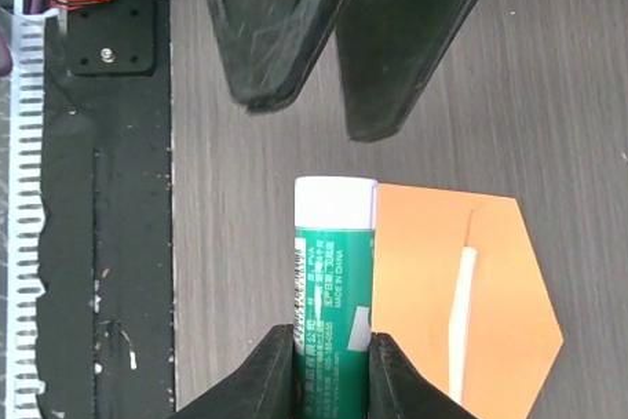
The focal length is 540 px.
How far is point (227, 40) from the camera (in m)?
0.10
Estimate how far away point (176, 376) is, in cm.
41.0
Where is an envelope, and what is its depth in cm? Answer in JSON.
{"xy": [426, 225], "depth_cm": 42.5}
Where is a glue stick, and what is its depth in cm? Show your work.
Location: (333, 204)
Opposite edges: (293, 332), (369, 333)
Size in the image = √((369 − 293)² + (333 − 332)²) = 76 px
Actual size ≈ 1.8 cm
Distance = focal length × actual size ÷ size in the image = 540 × 1.8 ÷ 76 = 12.8 cm
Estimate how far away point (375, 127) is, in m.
0.16
